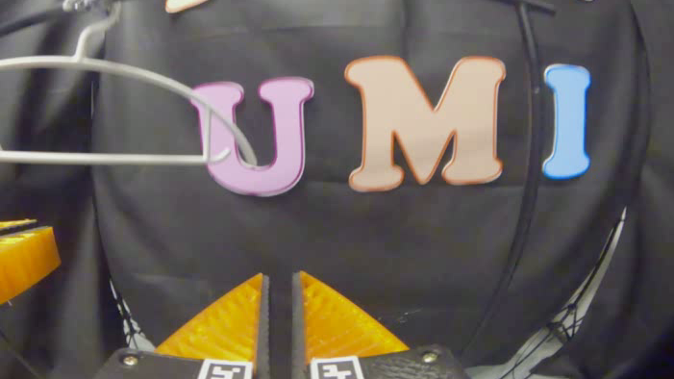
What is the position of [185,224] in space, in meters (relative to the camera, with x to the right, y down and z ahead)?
(-0.391, 0.115, 0.732)

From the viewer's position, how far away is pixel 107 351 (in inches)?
25.16

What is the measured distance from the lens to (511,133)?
0.625 metres

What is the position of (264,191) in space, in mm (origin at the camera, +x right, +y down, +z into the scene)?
(-171, 8, 719)

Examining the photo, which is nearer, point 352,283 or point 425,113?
point 425,113

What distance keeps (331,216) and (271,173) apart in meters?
0.181

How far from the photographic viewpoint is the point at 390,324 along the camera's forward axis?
0.765 metres

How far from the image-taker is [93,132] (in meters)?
0.700

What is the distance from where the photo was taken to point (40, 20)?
158 millimetres

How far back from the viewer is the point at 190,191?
0.718 m

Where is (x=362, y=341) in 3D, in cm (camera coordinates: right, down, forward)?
(1.0, 5.3, 8.4)

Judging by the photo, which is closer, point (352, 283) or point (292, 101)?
point (292, 101)

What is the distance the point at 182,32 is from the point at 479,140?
2.621 feet

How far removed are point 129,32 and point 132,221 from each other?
642mm

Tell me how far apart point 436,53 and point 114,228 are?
3.255 feet

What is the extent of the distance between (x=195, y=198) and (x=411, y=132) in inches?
21.71

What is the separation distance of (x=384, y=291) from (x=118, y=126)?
0.891 metres

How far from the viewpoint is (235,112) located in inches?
26.18

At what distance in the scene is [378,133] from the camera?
2.099ft

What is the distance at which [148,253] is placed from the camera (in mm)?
740
